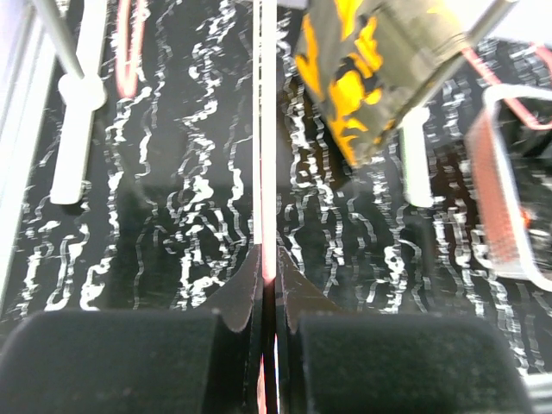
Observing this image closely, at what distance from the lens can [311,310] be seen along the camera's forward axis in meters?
0.08

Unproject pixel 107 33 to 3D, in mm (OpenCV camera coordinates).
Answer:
(-290, -302, 567)

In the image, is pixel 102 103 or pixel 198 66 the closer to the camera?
pixel 102 103

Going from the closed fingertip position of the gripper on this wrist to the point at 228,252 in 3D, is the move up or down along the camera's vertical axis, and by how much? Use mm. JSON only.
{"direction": "down", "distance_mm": 41}

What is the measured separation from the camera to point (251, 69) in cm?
60.4

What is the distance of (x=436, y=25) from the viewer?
0.37 metres

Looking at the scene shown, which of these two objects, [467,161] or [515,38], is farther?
[515,38]

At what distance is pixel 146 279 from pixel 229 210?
15.1cm

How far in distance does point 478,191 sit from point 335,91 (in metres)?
0.32

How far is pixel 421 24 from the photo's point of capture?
378 millimetres

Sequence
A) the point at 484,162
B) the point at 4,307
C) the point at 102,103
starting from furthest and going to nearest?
1. the point at 484,162
2. the point at 102,103
3. the point at 4,307

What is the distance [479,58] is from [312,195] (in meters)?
0.55

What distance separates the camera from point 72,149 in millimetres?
464

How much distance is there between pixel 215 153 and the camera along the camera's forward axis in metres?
0.53

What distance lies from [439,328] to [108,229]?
49.4 cm

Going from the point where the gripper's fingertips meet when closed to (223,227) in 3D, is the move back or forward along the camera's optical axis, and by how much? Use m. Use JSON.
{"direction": "forward", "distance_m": 0.345}

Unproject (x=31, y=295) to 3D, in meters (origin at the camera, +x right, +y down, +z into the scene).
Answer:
(-0.307, 0.106, 0.415)

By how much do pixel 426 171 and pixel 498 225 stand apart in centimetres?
14.1

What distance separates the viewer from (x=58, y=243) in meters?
0.44

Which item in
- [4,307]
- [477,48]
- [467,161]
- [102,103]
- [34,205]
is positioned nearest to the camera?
[4,307]

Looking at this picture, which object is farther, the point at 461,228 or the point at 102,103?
the point at 461,228

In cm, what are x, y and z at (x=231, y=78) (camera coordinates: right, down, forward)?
(-8.0, -23.2, 58.8)

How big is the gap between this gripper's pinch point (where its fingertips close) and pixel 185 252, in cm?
34.7

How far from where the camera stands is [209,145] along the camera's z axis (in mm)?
534

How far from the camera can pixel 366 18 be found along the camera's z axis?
0.43 m

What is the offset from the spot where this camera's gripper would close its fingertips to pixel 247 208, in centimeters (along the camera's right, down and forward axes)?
(-4.4, -2.2, 36.2)

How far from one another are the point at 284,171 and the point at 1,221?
0.40m
